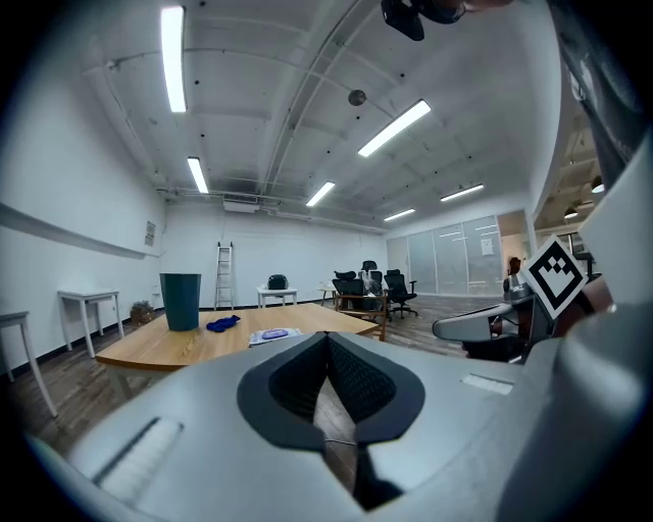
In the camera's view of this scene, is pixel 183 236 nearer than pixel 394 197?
Yes

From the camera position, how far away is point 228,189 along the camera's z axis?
3.761 metres

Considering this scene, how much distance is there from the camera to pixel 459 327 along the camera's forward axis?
132 mm

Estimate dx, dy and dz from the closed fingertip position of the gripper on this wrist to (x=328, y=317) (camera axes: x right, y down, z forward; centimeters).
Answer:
(0.8, 33.1, 81.4)

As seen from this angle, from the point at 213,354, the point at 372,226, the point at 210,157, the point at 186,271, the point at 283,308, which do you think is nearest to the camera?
the point at 213,354

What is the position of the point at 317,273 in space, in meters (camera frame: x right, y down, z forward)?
(-0.262, 0.587, 5.177)

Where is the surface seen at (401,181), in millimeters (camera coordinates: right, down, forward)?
(2459, -2421, 4393)

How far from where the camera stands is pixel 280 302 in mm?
4429

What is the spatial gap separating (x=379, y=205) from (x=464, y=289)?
4441 millimetres

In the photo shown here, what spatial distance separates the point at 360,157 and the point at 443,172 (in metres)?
2.750

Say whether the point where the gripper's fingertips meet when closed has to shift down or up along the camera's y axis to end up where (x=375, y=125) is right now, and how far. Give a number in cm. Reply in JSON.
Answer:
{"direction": "up", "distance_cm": 255.9}

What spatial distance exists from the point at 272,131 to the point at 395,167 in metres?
3.248

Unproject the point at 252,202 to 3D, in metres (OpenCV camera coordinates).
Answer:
(-1.956, -1.456, 3.769)

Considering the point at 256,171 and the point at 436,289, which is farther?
the point at 436,289

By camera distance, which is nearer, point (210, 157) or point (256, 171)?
point (210, 157)

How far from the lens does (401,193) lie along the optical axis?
197.96 inches

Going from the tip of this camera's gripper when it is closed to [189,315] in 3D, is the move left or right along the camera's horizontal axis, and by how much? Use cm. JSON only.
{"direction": "left", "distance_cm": 68.5}

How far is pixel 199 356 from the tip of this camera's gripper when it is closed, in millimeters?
593

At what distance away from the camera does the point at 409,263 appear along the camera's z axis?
5.707 meters

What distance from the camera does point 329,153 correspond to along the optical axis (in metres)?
3.125

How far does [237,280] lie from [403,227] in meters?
6.454

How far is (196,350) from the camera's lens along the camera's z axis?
0.415 meters

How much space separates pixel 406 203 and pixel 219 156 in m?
6.463

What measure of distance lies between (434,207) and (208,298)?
794.0 cm

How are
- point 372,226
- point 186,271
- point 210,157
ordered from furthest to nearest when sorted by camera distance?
point 372,226, point 186,271, point 210,157

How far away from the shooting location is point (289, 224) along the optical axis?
4.952 metres

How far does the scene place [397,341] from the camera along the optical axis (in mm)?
1954
